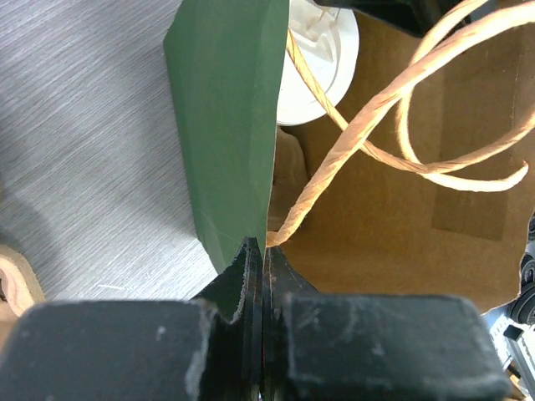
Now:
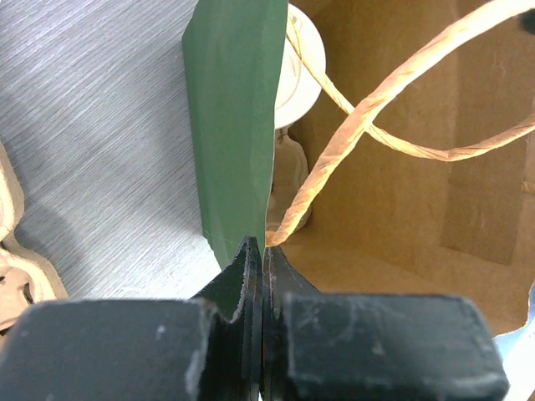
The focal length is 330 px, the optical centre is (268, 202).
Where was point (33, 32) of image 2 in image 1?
[13, 19]
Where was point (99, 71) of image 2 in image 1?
[82, 64]
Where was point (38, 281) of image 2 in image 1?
[12, 277]
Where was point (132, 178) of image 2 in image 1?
[113, 174]
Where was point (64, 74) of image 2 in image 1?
[46, 65]
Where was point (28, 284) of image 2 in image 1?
[0, 280]
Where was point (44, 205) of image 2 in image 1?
[20, 199]
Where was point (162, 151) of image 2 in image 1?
[145, 148]
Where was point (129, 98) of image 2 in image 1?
[113, 93]
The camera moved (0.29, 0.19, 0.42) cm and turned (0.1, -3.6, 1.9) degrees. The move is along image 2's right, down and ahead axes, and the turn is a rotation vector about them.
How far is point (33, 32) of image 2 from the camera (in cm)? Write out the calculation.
In image 1: (13, 19)
Lens distortion: small
With the camera's turn undone = (13, 19) rotated by (-0.1, 3.6, -1.9) degrees = (39, 36)
Shift in x = 39 − 33 = 6 px, too small to triangulate
Estimated depth ≈ 28.6 cm
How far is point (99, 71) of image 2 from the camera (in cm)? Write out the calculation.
In image 1: (82, 64)
Lens distortion: small
With the camera's turn undone = (82, 64) rotated by (-0.1, 3.6, -1.9) degrees = (104, 75)
Shift in x = 104 − 99 = 5 px, too small to triangulate
Estimated depth ≈ 30.8 cm
